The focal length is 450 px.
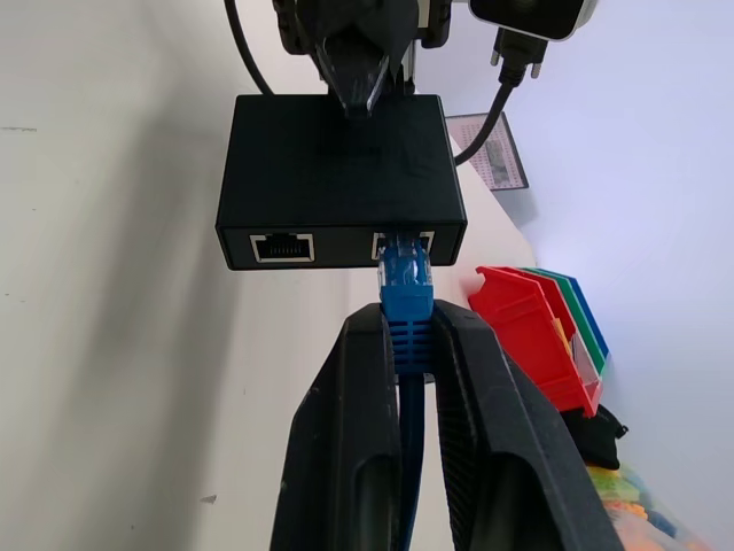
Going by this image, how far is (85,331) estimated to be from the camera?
15.9cm

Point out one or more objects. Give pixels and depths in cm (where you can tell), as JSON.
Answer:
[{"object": "small black box", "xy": [341, 179], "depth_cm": 12.0}, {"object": "blue Ethernet cable", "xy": [406, 301]}]

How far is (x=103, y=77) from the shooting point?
0.219 meters

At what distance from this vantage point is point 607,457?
0.486m

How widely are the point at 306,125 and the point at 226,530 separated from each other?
0.488 ft

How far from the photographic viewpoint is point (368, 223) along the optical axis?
0.370 ft

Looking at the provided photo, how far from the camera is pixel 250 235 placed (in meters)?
0.115

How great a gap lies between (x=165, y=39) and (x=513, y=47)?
208 millimetres

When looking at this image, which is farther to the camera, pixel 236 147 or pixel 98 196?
pixel 98 196

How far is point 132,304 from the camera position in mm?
179

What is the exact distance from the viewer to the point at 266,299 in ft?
0.808

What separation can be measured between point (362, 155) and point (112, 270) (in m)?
0.117

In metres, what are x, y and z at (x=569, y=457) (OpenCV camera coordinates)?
(0.028, 0.025, 0.061)

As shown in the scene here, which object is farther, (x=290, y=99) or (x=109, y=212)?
(x=109, y=212)

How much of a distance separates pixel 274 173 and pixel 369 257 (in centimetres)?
3.4

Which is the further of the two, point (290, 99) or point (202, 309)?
point (202, 309)

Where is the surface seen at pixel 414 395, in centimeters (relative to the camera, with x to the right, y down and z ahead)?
(1.1, 2.4, 9.1)

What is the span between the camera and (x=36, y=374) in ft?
0.463
